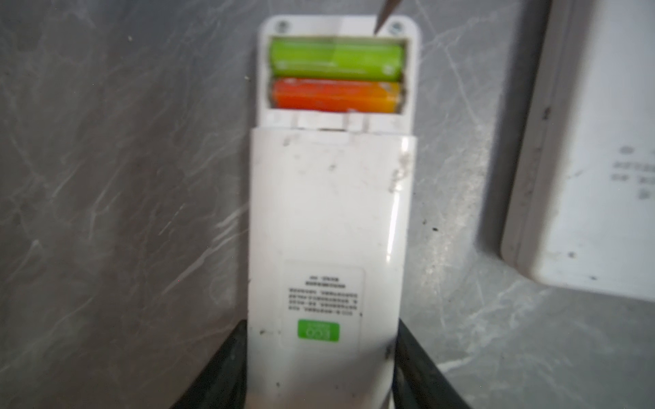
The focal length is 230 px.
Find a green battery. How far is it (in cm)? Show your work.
Location: (331, 58)
Opposite edges: (270, 56), (403, 62)
Size in the image = √((403 − 270)² + (62 − 56)²) = 133 px
True size ≈ 4.4 cm
Distance from the camera = focal length × true size / size in the image = 230 × 4.4 / 133 = 7.6 cm
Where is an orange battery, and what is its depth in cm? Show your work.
Location: (333, 95)
Opposite edges: (271, 93), (401, 98)
Size in the image = √((401 − 271)² + (98 − 93)²) = 130 px
True size ≈ 4.3 cm
Distance from the camera = focal length × true size / size in the image = 230 × 4.3 / 130 = 7.6 cm
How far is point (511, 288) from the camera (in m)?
0.090
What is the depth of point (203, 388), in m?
0.061
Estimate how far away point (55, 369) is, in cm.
11.6
